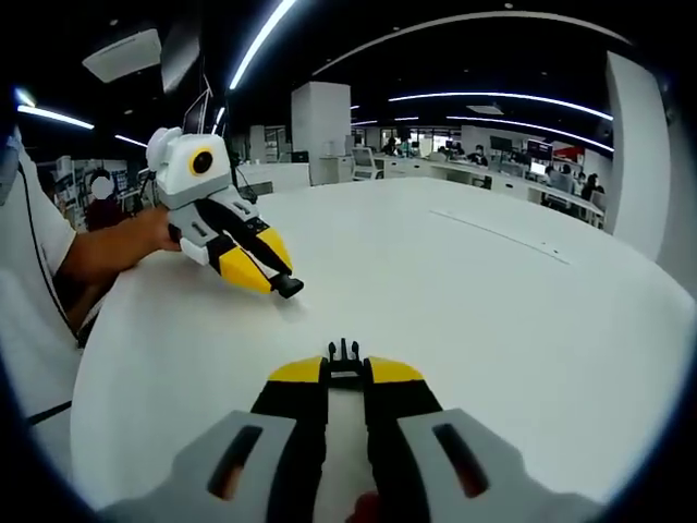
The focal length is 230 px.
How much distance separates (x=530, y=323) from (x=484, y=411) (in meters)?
0.104

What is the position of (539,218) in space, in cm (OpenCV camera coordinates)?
(51.2, -11.3, 45.1)

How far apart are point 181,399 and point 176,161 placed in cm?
19.3

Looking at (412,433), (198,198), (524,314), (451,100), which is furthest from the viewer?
(451,100)

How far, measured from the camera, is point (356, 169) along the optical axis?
11.161ft

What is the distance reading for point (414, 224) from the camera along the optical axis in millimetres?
366

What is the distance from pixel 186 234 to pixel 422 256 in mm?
253

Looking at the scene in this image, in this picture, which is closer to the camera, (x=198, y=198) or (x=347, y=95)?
(x=198, y=198)

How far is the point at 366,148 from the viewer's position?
10.079ft

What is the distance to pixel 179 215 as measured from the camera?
0.180 meters

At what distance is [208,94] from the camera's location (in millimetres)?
547

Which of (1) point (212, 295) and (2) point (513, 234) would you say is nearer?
(1) point (212, 295)

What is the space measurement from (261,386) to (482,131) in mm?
6391

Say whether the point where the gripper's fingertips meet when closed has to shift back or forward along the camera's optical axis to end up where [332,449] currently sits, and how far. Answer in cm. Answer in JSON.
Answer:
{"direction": "back", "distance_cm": 4.3}

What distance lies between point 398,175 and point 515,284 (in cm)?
297.7

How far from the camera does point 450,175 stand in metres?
2.741

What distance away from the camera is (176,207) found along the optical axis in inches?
7.07

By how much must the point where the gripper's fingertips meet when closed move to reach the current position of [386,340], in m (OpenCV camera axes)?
(0.015, 0.000, 0.025)

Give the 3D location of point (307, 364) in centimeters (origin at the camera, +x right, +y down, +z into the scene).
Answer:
(-2.0, 5.1, 10.4)

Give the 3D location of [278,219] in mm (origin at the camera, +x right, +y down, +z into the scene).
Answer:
(-130, -77, 412)

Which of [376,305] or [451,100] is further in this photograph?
[451,100]

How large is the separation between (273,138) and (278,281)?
257.35 inches

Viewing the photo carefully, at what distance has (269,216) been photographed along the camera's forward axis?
43.5 centimetres

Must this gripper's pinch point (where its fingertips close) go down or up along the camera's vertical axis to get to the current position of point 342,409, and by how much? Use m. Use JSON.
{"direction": "down", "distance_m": 0.025}

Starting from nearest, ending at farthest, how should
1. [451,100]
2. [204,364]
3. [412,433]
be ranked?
[412,433]
[204,364]
[451,100]

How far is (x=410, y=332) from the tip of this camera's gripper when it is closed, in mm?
45

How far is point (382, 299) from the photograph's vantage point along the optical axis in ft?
0.641
